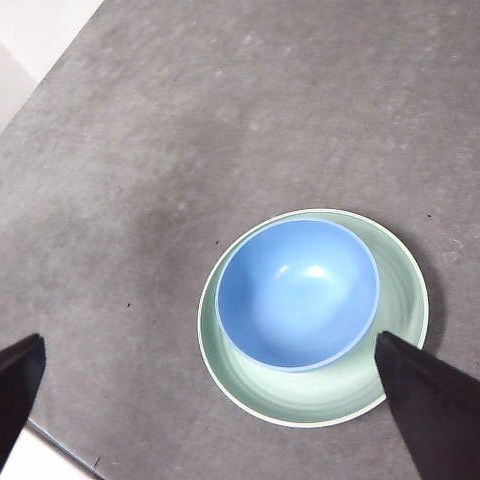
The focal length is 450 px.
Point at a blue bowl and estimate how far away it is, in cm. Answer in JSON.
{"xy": [298, 292], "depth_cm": 42.8}
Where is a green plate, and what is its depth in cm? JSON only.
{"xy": [334, 394], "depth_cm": 36.7}
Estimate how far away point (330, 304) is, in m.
0.408
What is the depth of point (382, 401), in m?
0.356
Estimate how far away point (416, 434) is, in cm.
10.3
